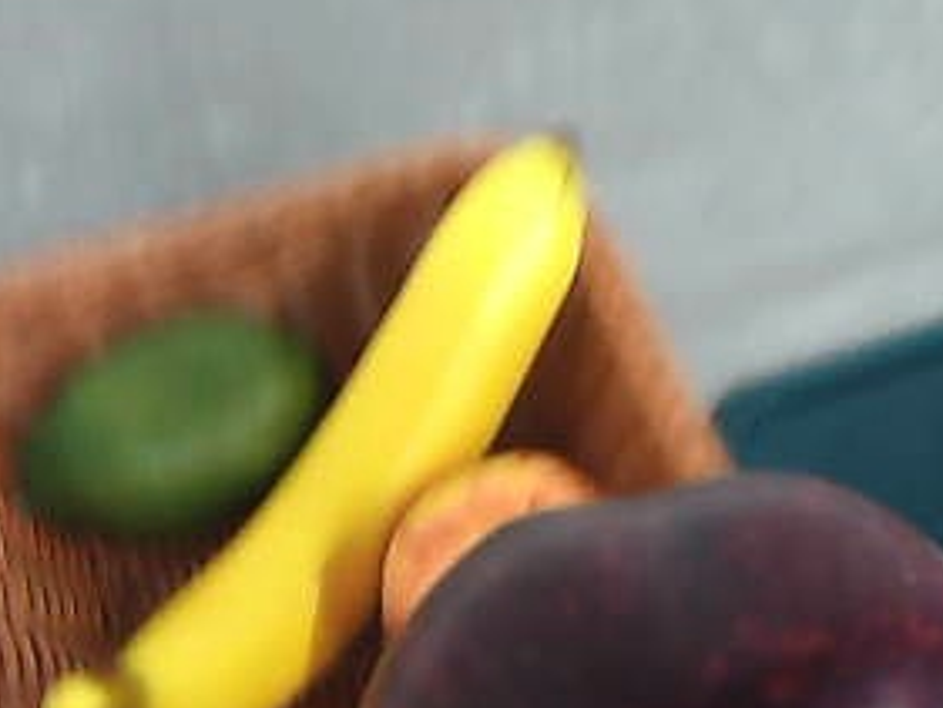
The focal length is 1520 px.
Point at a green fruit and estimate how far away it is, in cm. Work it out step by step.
Position in the image: (176, 421)
Endpoints: (87, 532), (255, 314)
Apparent size = √((255 − 87)² + (532 − 314)²) = 275 px
Actual size ≈ 7.2 cm
Distance = focal length × actual size ÷ apparent size = 1520 × 7.2 ÷ 275 = 39.8 cm
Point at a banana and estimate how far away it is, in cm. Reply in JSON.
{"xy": [357, 471], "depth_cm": 39.2}
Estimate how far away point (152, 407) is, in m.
0.393
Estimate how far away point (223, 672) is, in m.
0.365
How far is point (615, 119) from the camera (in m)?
0.530
